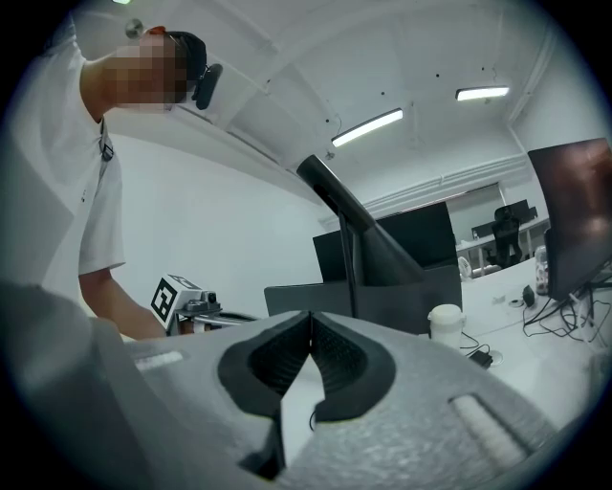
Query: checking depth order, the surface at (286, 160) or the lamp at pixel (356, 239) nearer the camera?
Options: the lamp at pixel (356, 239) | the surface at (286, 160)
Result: the lamp at pixel (356, 239)
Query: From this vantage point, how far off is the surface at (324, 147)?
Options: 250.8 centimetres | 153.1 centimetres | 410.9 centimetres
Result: 250.8 centimetres
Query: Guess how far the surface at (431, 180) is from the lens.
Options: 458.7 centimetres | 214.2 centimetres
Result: 214.2 centimetres
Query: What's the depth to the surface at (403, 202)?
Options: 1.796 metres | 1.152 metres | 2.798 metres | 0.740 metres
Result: 2.798 metres
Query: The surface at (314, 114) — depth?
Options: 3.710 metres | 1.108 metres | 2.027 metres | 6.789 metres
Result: 2.027 metres
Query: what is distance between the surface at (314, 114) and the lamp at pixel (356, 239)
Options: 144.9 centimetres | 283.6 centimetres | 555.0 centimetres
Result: 283.6 centimetres
